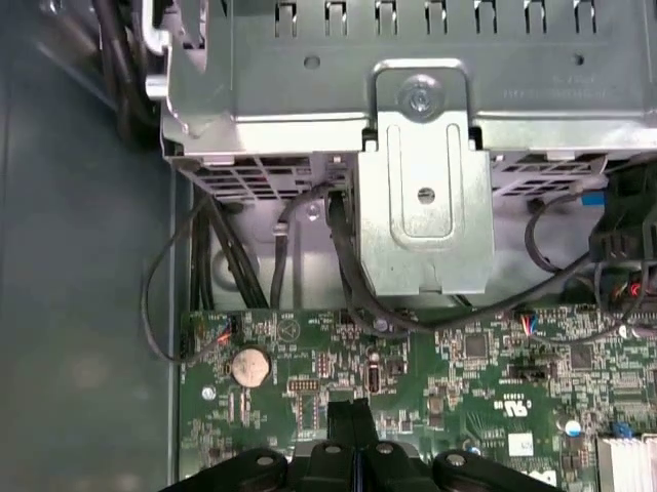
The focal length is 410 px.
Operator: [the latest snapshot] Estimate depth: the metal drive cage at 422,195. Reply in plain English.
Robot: The camera is 15.0 cm from the metal drive cage at 422,195.
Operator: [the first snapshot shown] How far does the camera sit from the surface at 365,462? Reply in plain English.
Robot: Maybe 10.5 cm.
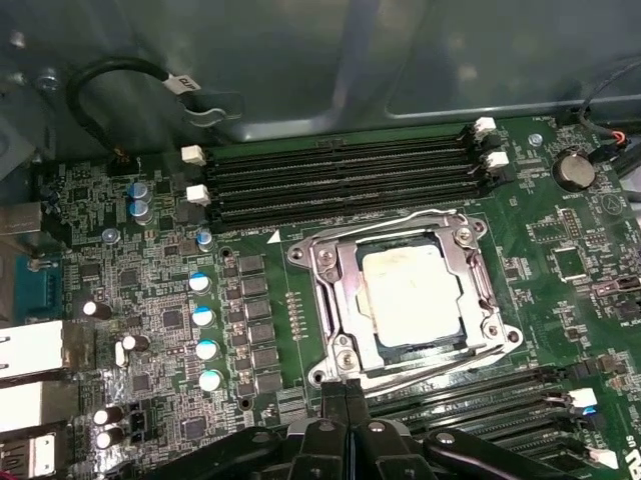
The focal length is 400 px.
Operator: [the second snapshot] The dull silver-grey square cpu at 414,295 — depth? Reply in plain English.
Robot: About 18.0 cm.
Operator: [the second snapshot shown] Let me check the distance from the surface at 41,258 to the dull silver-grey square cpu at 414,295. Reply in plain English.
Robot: Approximately 16.3 cm.
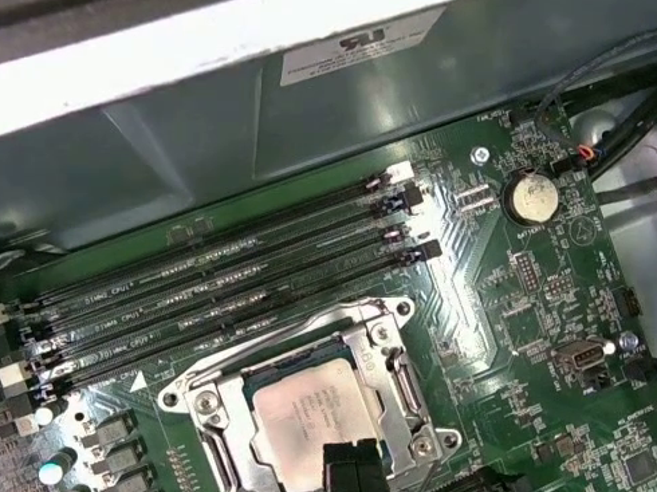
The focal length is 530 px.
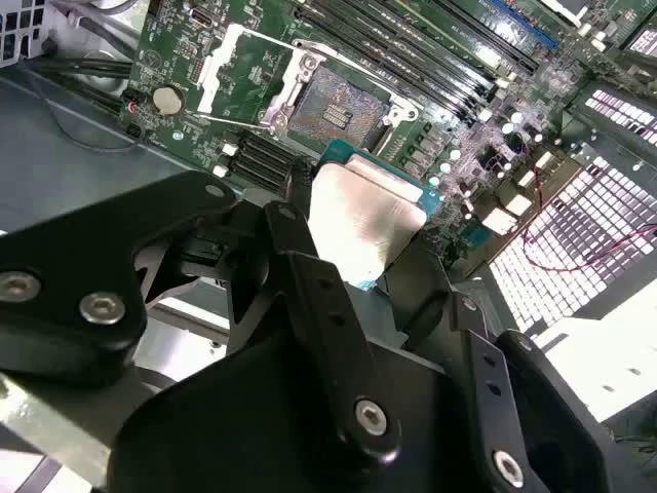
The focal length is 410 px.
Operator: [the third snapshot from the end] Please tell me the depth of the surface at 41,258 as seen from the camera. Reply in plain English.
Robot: Depth: 16.8 cm.
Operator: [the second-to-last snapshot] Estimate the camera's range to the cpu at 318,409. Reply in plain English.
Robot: I'd say 19.4 cm.
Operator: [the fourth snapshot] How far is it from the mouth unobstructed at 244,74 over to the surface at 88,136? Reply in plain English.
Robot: That's roughly 12.0 cm.
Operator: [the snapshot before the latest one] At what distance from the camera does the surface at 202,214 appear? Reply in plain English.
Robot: The surface at 202,214 sits about 19.8 cm away.
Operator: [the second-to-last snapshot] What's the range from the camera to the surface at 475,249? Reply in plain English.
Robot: The surface at 475,249 sits about 21.6 cm away.
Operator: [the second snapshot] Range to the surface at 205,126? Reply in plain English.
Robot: I'd estimate 18.5 cm.
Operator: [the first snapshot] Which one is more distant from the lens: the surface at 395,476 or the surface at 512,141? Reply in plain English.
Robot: The surface at 512,141, by depth.
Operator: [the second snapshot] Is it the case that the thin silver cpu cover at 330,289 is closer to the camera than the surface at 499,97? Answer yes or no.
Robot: Yes.
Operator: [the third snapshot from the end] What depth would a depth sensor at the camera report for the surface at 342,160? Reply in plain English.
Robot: That's 20.4 cm.
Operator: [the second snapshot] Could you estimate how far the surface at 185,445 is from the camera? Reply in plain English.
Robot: 15.8 cm.
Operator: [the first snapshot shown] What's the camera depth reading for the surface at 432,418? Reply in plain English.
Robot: I'd estimate 22.0 cm.
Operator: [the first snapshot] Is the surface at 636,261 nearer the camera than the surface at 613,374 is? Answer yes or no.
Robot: Yes.
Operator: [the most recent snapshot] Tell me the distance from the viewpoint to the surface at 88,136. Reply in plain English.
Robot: 28.8 cm from the camera.
